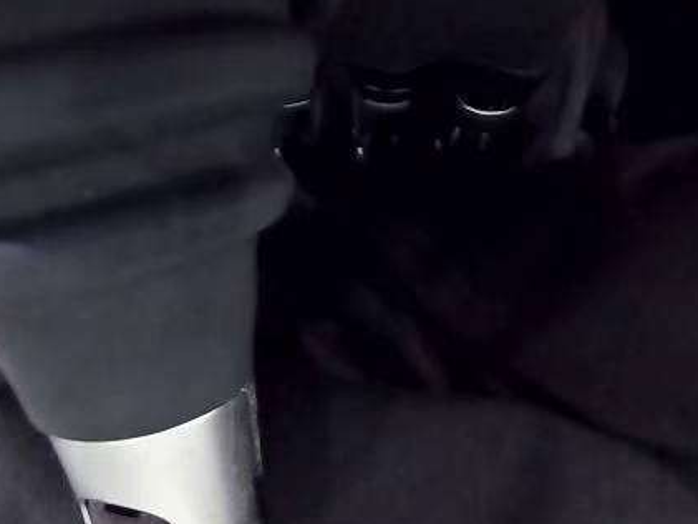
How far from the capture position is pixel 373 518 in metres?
0.086

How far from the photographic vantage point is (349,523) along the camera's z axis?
85 mm

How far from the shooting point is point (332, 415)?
9.4cm

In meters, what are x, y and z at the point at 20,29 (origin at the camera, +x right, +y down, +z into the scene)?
(-0.029, -0.021, 0.045)

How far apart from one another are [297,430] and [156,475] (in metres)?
0.037

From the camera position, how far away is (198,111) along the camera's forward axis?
0.062m

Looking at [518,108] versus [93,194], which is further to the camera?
[518,108]

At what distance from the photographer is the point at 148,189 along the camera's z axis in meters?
0.054

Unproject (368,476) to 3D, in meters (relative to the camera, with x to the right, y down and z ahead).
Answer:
(0.004, 0.040, 0.090)

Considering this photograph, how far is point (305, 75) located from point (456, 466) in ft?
0.235

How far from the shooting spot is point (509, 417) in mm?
96

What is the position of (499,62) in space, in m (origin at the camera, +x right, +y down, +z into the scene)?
(0.025, -0.033, 0.092)

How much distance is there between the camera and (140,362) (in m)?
0.054

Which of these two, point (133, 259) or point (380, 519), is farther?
point (380, 519)

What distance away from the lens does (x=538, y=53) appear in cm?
9.1

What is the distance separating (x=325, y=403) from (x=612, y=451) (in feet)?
0.176

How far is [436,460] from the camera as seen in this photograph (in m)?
0.092

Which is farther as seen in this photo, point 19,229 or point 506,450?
point 506,450
